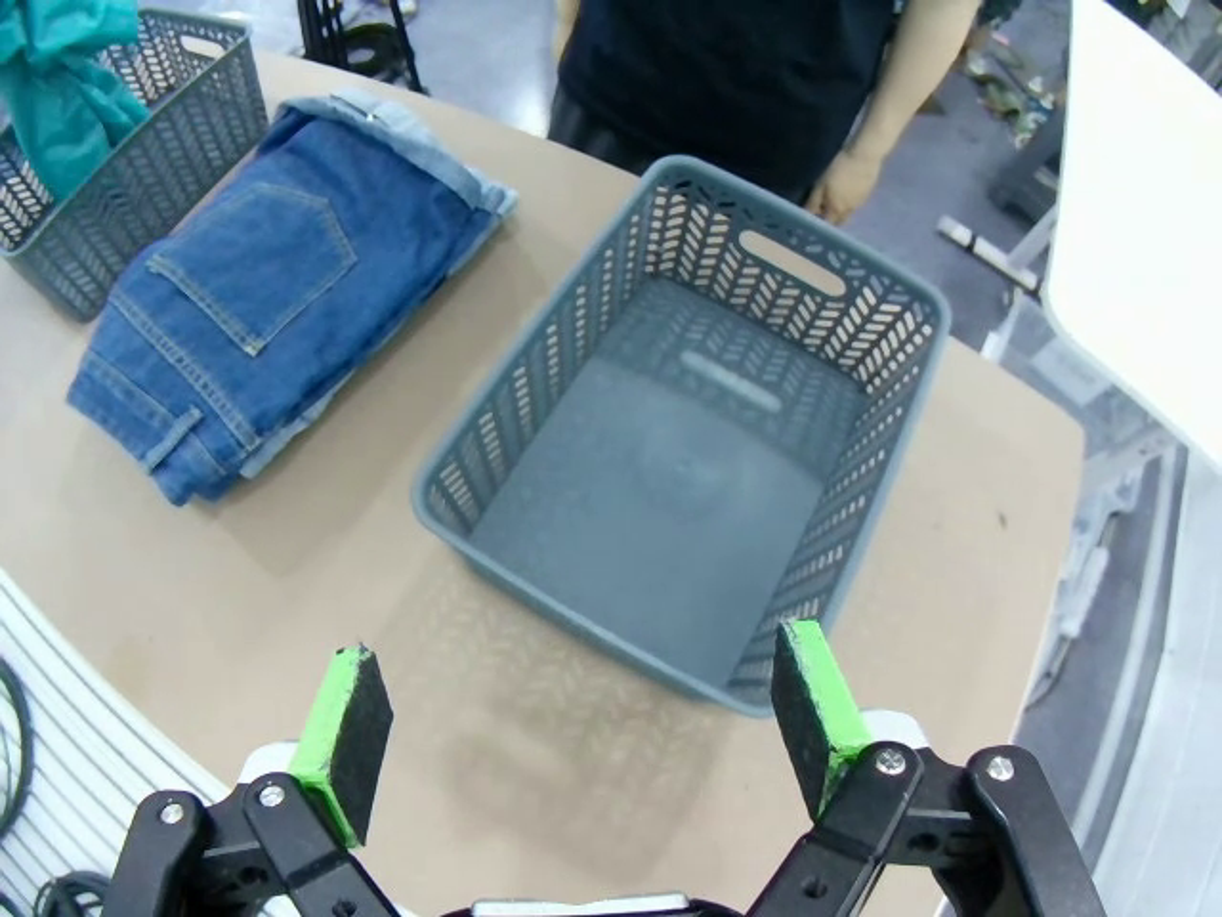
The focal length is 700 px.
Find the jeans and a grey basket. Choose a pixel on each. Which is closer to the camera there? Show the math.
Jeans: pixel (243, 316), depth ≈ 43.8 cm
Grey basket: pixel (669, 472), depth ≈ 49.1 cm
Depths: 43.8 < 49.1
Closer to the camera: jeans
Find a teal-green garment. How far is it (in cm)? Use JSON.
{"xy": [73, 109], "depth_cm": 41.0}
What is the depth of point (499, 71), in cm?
186.2
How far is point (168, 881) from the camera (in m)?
0.069
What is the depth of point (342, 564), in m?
0.453
